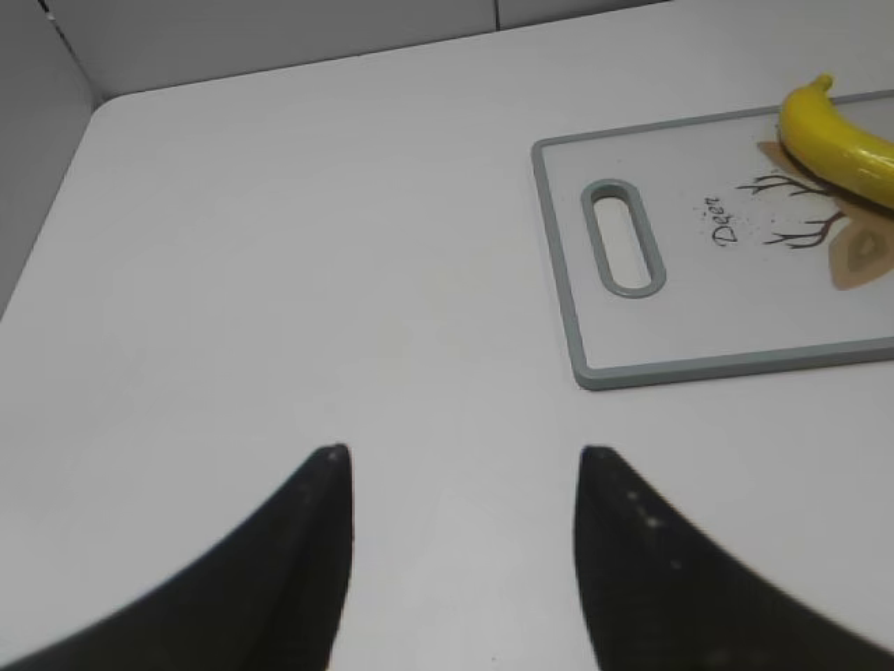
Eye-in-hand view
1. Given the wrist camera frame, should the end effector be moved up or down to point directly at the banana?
Up.
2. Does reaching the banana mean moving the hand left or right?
Right.
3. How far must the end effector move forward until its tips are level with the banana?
34.0 cm.
